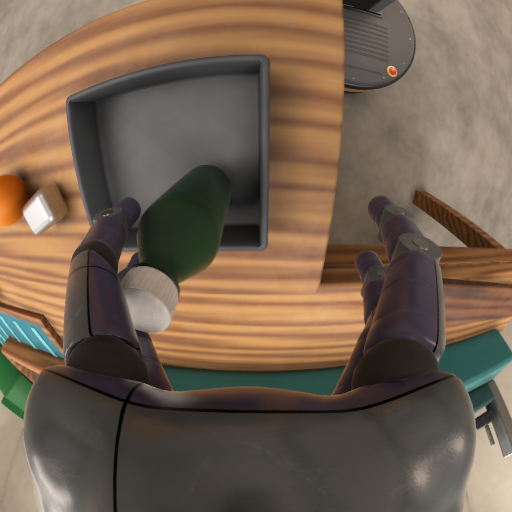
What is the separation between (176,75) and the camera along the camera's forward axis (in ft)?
0.56

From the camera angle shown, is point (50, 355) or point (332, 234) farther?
point (332, 234)

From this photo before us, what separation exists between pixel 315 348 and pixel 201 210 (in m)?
0.42

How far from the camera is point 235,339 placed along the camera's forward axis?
43.4 centimetres

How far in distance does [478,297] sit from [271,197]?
1.790 ft

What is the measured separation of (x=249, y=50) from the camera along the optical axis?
17.8 centimetres

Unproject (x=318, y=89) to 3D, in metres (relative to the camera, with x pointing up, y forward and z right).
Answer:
(0.186, 0.202, 0.070)

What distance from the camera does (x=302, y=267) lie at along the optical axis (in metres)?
0.34

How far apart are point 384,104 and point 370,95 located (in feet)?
0.29

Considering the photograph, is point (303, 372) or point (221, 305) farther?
point (303, 372)

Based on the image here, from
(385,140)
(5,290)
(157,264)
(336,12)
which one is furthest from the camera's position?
(385,140)

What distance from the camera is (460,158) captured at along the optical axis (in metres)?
0.93

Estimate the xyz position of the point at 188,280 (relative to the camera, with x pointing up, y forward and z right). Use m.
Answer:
(-0.039, 0.351, -0.107)

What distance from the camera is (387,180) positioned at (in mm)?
1066

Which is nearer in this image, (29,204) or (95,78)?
(95,78)

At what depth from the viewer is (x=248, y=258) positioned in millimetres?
327

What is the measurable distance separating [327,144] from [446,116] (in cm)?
133.5

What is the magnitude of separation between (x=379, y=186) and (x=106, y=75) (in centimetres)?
126.2

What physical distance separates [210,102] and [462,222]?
43.74 inches

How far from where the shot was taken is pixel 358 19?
0.45 metres

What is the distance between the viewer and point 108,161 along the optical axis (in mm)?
236

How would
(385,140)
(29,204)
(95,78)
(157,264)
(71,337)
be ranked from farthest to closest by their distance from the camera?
(385,140) → (29,204) → (95,78) → (157,264) → (71,337)

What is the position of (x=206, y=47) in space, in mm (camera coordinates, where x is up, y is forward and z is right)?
(230, 174, -55)
